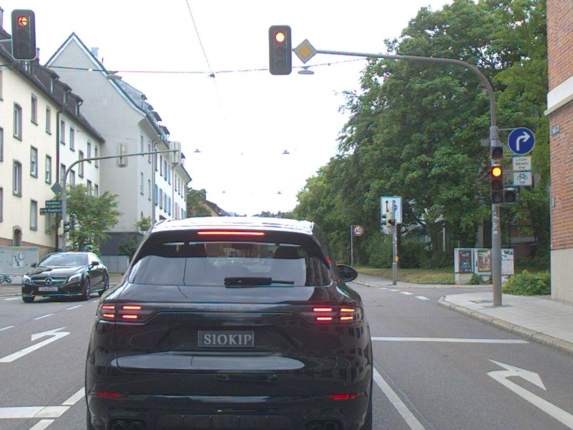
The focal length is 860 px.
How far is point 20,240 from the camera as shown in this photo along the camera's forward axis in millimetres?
46296

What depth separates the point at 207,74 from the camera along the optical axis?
1106 inches

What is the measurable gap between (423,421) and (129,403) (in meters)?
3.04

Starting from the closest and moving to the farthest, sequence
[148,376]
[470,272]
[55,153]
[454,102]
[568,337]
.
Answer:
[148,376] → [568,337] → [470,272] → [454,102] → [55,153]

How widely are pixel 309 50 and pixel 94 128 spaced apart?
51.7 metres

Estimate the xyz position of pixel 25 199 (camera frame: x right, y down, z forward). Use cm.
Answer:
(-1433, -79, 4725)

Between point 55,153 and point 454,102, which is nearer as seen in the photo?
point 454,102

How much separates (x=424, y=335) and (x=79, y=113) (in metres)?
58.3

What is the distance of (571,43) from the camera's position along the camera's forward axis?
18738mm

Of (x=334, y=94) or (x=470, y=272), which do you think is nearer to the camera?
(x=470, y=272)

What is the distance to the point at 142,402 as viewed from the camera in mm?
5328

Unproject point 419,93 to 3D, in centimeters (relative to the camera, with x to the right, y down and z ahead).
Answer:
(646, -562, 4169)

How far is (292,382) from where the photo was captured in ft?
17.3

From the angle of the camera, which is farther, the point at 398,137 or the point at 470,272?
the point at 398,137

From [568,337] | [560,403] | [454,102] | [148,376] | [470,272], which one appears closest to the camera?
[148,376]

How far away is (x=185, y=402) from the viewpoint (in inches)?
202

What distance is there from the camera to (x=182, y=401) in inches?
206

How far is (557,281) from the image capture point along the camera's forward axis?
64.5 feet

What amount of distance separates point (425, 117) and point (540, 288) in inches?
1102

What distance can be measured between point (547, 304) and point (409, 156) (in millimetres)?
24176

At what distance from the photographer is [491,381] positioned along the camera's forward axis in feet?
31.8

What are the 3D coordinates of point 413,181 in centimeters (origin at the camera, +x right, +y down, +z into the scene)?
(614, -155, 4134)

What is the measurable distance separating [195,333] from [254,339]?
37cm
